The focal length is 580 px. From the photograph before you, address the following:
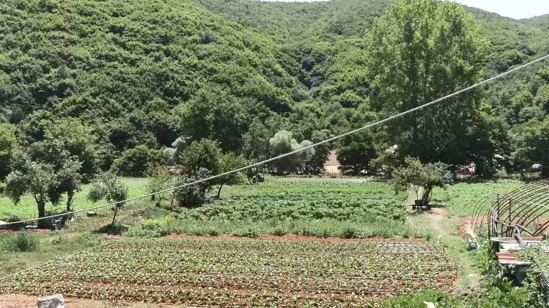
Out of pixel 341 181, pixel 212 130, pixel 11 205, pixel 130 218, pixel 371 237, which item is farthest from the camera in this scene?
pixel 212 130

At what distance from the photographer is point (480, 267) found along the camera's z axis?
1521 cm

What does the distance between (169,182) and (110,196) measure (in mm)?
4304

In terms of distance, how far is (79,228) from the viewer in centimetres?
2773

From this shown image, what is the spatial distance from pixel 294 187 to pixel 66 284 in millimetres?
28565

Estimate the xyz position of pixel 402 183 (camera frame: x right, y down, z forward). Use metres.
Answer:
(7.22, 1.66, 32.76)

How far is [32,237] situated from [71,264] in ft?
13.1

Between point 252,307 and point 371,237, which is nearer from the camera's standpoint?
point 252,307

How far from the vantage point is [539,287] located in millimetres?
9411

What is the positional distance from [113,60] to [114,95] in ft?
25.2

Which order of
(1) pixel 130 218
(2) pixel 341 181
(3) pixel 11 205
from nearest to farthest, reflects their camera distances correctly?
1. (1) pixel 130 218
2. (3) pixel 11 205
3. (2) pixel 341 181

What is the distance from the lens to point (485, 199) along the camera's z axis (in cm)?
3468

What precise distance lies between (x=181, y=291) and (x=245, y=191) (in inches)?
1034

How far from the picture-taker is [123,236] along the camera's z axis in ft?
86.5

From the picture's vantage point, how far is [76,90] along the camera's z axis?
7160 centimetres

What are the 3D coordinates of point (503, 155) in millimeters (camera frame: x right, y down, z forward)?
(21060, 138, 53280)

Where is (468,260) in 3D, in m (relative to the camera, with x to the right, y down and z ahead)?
(6.46, 3.55, 19.31)

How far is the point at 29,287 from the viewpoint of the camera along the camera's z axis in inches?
686

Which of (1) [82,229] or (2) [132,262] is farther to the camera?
(1) [82,229]

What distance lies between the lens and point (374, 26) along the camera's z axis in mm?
57704

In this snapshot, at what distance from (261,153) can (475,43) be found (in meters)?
23.9

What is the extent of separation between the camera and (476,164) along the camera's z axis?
51587 millimetres
